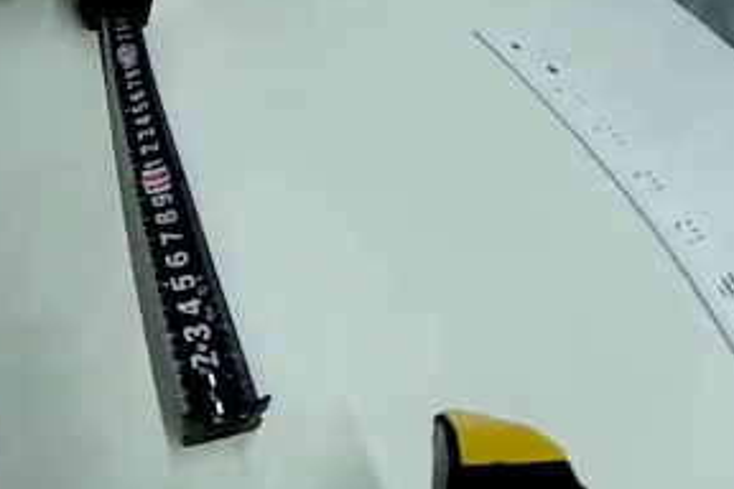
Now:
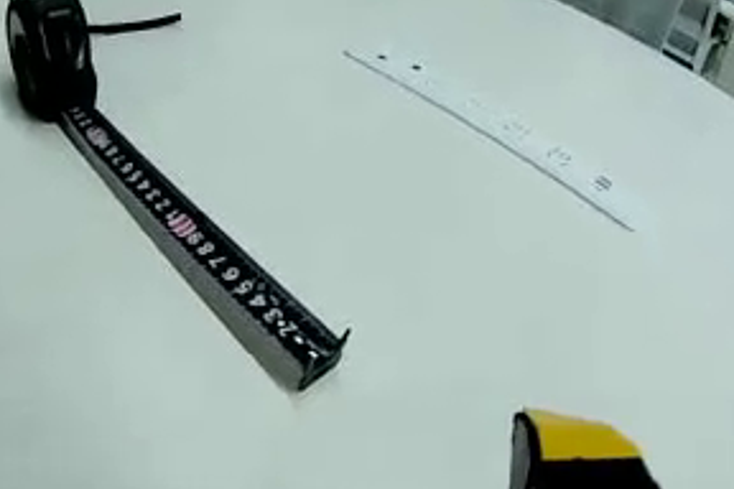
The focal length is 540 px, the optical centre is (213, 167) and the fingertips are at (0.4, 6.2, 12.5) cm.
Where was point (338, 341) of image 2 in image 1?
[256, 402]
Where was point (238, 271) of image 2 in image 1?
[187, 258]
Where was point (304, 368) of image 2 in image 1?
[195, 423]
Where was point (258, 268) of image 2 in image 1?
[210, 264]
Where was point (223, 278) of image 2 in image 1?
[164, 263]
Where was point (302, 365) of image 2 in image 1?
[192, 419]
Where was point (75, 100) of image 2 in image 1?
[124, 10]
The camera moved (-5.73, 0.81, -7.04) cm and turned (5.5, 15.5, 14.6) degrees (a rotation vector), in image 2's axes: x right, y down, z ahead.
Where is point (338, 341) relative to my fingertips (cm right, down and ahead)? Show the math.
Same point in image 1: (256, 402)
Lens distortion: noticeable, but triangulation still works here
With the camera's turn undone = (256, 402) rotated by (-5.5, -15.5, -14.6) degrees = (177, 466)
Disparity in x = 177 - 338 = -161 px
Pixels from centre = 177 - 213 = -36 px
Depth = (focal length * move right - pixels from centre * move ahead) / disparity = (540 * (-5.73) - (-36) * (-7.04)) / (-161) = (-3094.2 - 253.44) / (-161) = -3347.64 / (-161) = 20.8 cm
Right of the camera ~ 5.1 cm
Down from the camera ~ 7.1 cm
Offset = (right, down, depth) - fingertips = (5.1, 7.1, 20.8) - (0.4, 6.2, 12.5) = (4.7, 0.9, 8.3) cm
Would the fingertips close on that exact spot? no
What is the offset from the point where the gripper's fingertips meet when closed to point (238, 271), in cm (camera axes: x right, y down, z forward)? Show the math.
Same point in image 1: (187, 258)
Lens distortion: small
With the camera's turn undone = (187, 258) rotated by (-5.5, -15.5, -14.6) degrees = (67, 341)
Disparity in x = 67 - 238 = -171 px
Pixels from centre = 67 - 213 = -146 px
Depth = (focal length * move right - pixels from centre * move ahead) / disparity = (540 * (-5.73) - (-146) * (-7.04)) / (-171) = (-3094.2 - 1027.84) / (-171) = -4122.04 / (-171) = 24.1 cm
Right of the camera = (x - centre x) * depth / focal length = (238 - 213) * 24.1 / 540 = 1.1 cm
Down from the camera = (y - centre y) * depth / focal length = (271 - 167) * 24.1 / 540 = 4.6 cm
Offset = (right, down, depth) - fingertips = (1.1, 4.6, 24.1) - (0.4, 6.2, 12.5) = (0.7, -1.6, 11.6) cm
Would the fingertips close on that exact spot? no
